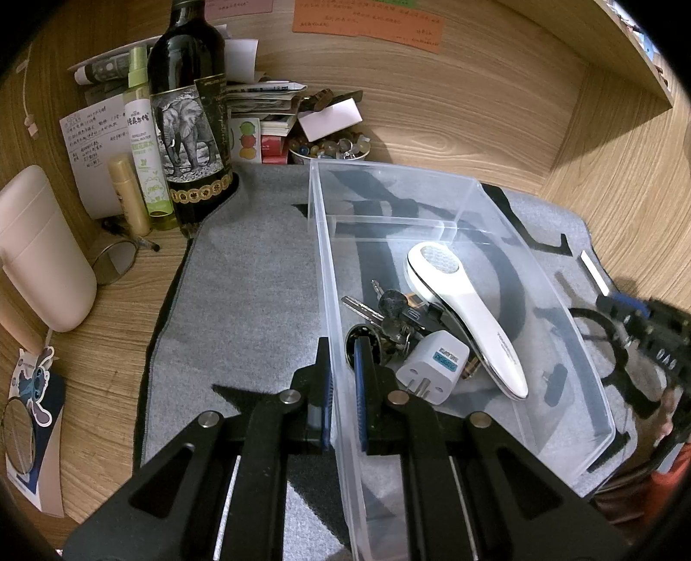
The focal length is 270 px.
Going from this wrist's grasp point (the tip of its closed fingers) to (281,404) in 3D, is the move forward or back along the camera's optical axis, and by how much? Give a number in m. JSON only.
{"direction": "back", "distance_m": 0.057}

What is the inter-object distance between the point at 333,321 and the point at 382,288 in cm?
11.5

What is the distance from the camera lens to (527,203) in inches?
14.34

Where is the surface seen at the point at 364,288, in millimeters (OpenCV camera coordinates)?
(15, 7, 217)

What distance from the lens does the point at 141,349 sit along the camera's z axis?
163 mm

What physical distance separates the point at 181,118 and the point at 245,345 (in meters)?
0.183

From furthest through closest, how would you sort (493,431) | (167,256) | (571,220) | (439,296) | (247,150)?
1. (571,220)
2. (247,150)
3. (167,256)
4. (439,296)
5. (493,431)

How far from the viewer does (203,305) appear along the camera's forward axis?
0.619ft

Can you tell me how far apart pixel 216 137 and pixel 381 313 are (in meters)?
0.203

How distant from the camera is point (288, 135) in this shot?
27.9 cm

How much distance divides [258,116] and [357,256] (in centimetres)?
18.3

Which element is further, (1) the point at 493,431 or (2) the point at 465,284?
(2) the point at 465,284

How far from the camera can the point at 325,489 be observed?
0.117 metres

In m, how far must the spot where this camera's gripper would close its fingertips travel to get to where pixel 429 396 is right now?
0.061

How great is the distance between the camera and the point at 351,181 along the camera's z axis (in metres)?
0.217

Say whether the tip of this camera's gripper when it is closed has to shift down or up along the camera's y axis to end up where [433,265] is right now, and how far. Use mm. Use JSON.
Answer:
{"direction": "up", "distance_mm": 46}

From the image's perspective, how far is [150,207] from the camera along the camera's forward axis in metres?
0.232

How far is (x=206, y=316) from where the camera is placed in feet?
0.602

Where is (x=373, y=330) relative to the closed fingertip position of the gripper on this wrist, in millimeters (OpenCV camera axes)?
(17, -4, 28)

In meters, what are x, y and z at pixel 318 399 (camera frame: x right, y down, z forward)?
(-0.009, 0.038, 0.079)

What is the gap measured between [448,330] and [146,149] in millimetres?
310

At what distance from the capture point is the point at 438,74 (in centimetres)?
28.9

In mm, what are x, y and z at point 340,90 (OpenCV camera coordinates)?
(-8, -269, 307)

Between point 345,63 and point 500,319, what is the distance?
369mm

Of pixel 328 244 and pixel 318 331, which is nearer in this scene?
pixel 328 244

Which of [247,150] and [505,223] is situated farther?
[247,150]

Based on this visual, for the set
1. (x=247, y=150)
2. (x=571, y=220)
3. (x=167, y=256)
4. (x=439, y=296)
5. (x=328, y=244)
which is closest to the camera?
(x=328, y=244)
